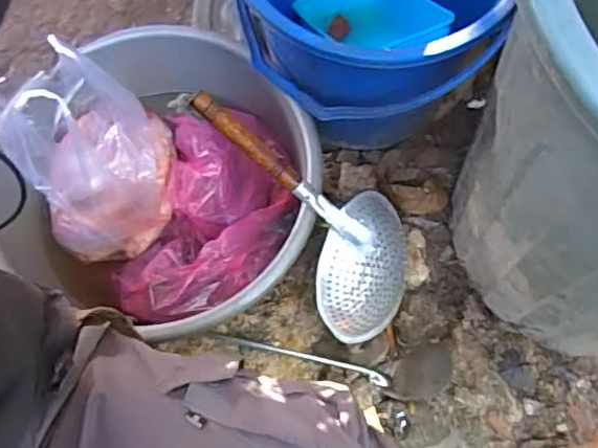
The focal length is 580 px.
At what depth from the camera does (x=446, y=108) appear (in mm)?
949

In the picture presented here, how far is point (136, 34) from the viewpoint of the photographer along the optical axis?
2.655 ft

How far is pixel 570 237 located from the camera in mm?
513

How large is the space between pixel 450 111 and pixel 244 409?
2.182 ft

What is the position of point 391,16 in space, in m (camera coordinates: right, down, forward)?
(0.137, -0.309, 0.862)

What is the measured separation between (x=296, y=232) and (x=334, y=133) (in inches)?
9.61

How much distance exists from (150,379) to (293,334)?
14.61 inches

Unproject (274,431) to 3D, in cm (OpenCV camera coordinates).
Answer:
(-1.8, 16.0, 44.7)

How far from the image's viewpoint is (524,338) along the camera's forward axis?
82.2 centimetres

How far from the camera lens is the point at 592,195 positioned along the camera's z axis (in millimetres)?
443

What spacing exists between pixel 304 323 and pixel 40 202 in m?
0.401

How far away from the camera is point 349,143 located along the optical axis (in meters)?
0.895

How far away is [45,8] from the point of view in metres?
1.033

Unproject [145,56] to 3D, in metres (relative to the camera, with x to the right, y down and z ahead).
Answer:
(-0.218, -0.238, 0.830)

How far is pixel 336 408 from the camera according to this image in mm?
482

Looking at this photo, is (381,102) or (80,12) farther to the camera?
(80,12)

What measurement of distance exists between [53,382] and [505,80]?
50.1 cm

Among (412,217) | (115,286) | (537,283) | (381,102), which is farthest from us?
(412,217)

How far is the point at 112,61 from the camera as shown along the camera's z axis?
838 mm

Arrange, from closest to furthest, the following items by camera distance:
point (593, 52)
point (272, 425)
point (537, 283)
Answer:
point (593, 52) < point (272, 425) < point (537, 283)

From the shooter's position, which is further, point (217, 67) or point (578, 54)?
point (217, 67)

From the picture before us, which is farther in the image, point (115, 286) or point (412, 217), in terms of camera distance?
point (412, 217)

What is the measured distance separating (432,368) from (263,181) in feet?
1.142
